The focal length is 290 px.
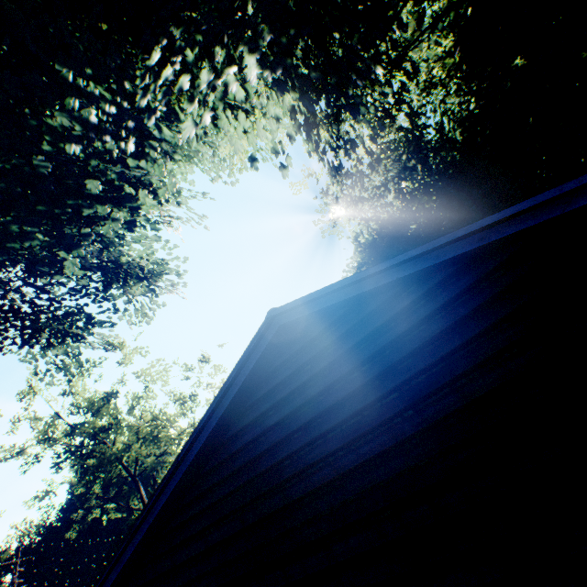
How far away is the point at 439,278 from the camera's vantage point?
334cm

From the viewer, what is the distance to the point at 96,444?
18.3 m

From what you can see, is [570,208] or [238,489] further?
[238,489]

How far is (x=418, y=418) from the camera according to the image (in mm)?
3057

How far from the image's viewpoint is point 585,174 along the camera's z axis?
2.29 m

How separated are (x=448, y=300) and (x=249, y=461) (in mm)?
3459

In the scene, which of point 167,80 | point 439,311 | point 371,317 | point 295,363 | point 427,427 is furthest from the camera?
point 167,80

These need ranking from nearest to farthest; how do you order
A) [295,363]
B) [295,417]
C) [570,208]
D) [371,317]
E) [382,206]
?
[570,208], [371,317], [295,417], [295,363], [382,206]

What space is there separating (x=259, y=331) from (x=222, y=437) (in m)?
1.97

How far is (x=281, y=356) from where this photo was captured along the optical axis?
445 cm

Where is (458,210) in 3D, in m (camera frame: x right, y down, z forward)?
(8.09, -4.08, 14.41)

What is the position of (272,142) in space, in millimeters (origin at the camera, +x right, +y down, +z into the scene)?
(-500, -3655, 7109)

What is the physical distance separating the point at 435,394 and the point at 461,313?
2.94ft

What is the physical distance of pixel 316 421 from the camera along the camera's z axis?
3766 mm

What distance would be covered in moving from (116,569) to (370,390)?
195 inches

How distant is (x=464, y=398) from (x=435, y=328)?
737mm

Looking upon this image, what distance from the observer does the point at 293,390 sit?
163 inches

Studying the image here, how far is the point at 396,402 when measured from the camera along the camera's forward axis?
324 centimetres

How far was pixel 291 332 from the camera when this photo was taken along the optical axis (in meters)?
4.38

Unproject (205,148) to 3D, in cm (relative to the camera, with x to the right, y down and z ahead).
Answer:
(-477, -792, 1598)

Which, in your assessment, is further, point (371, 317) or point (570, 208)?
point (371, 317)

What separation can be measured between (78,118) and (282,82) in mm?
9686

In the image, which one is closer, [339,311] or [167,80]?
[339,311]
